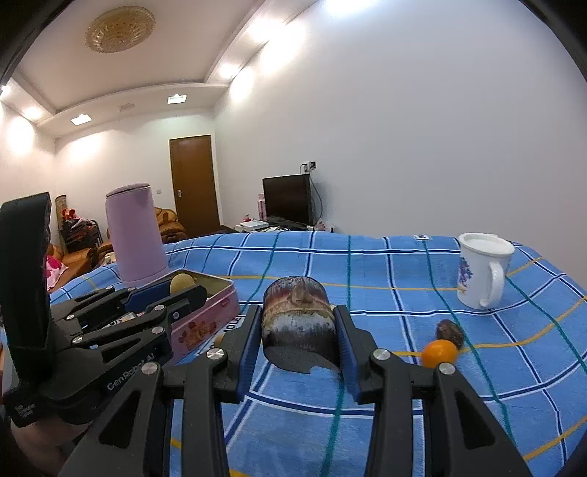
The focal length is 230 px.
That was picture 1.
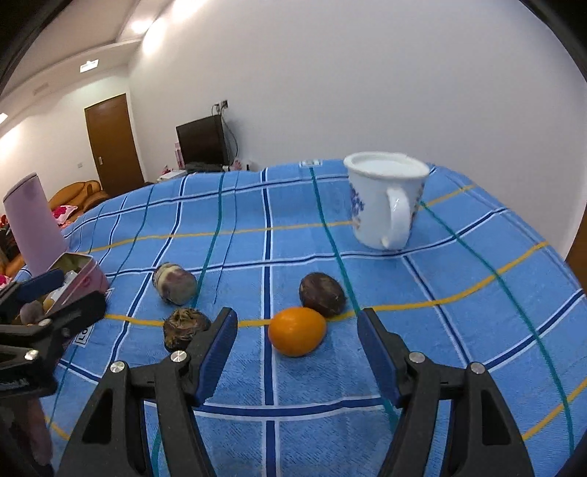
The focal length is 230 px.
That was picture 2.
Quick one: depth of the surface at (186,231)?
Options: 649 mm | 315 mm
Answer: 315 mm
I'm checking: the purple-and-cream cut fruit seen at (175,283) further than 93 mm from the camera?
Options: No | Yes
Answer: Yes
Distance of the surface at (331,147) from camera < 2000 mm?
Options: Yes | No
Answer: Yes
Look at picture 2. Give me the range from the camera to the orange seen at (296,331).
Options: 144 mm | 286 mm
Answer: 144 mm
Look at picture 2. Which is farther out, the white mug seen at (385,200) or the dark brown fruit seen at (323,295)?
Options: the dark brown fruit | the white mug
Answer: the white mug
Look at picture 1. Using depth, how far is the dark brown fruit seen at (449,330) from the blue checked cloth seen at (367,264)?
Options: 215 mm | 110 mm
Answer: 215 mm
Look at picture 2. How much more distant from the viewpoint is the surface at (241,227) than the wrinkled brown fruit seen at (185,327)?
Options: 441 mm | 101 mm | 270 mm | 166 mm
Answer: 166 mm
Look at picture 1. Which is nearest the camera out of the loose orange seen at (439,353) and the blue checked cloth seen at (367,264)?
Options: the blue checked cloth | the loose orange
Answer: the loose orange
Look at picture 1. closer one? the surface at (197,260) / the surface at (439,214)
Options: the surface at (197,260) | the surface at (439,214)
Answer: the surface at (197,260)
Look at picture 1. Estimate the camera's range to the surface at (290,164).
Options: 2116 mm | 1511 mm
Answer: 2116 mm
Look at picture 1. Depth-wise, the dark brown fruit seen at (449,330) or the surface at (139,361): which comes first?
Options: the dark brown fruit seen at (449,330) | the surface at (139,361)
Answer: the surface at (139,361)
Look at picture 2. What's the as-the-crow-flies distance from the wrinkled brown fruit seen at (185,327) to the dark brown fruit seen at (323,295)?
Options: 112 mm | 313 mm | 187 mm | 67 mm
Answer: 112 mm
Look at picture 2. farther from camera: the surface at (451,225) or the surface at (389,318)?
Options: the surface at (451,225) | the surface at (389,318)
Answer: the surface at (451,225)
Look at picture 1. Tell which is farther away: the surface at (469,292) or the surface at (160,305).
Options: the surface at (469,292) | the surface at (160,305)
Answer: the surface at (469,292)
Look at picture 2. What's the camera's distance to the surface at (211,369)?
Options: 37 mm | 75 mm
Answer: 75 mm
